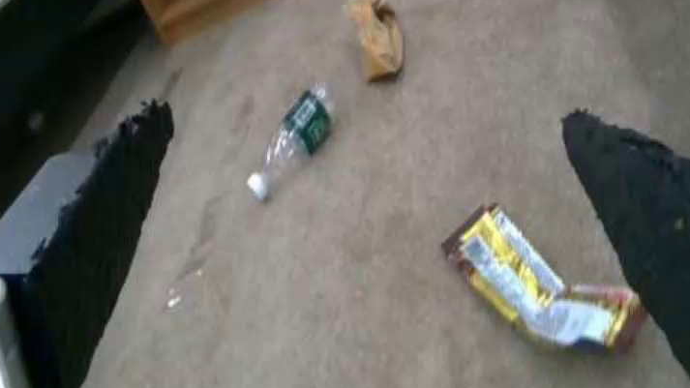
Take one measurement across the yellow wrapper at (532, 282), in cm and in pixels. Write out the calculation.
True size ≈ 19.4 cm
Endpoints: (452, 233), (629, 342)
Size in pixels = sqrt((629 - 452)^2 + (342 - 233)^2) = 208 px
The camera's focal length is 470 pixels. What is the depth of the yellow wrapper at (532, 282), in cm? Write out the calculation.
Depth = focal length * true size / size in pixels = 470 * 19.4 / 208 = 43.8 cm
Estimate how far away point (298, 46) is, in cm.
100.3
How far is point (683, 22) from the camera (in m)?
0.573
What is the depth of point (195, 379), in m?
0.590
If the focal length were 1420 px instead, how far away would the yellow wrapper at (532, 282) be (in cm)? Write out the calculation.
Depth = focal length * true size / size in pixels = 1420 * 19.4 / 208 = 132.4 cm
